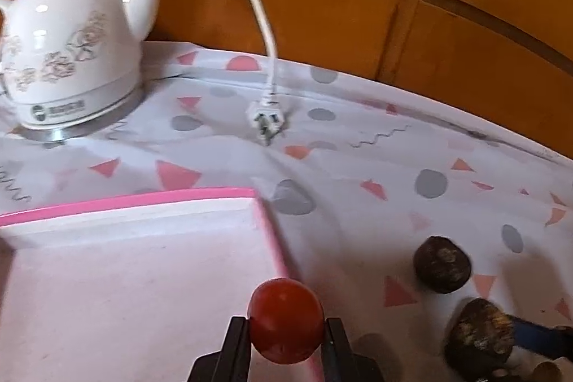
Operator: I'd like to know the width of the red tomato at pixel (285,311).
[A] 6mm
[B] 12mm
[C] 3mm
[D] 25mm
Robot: D
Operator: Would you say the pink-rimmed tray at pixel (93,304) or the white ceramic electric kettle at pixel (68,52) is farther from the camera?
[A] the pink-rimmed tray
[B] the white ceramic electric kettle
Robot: B
